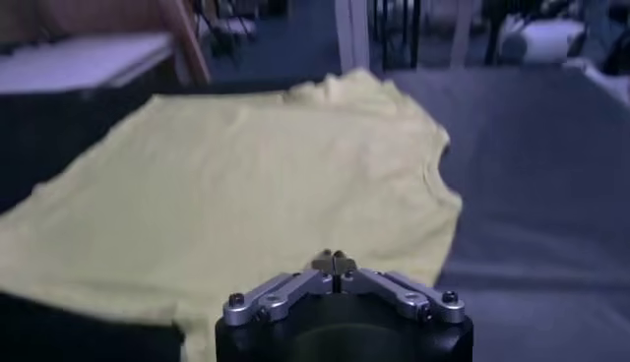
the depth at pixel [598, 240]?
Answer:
33.4 centimeters
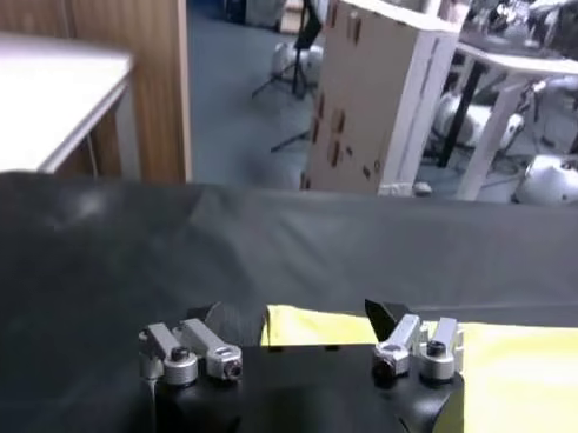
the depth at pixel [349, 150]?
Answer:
134.8 centimeters
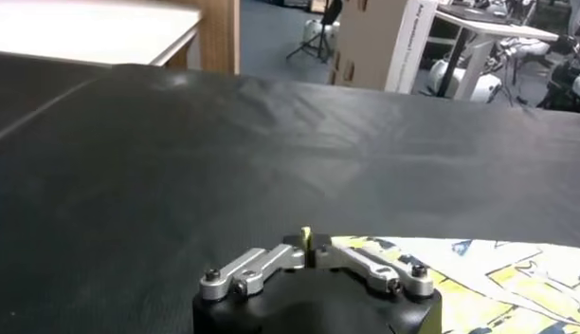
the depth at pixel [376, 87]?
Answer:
121.4 centimeters
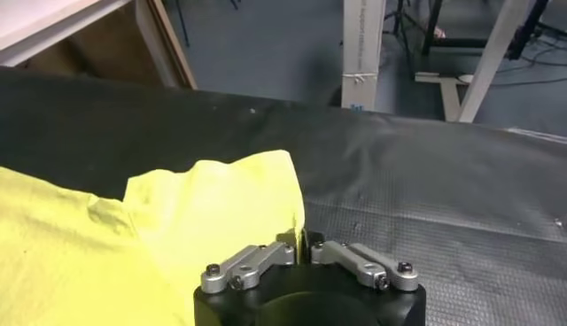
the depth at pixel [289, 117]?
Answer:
32.8 centimeters
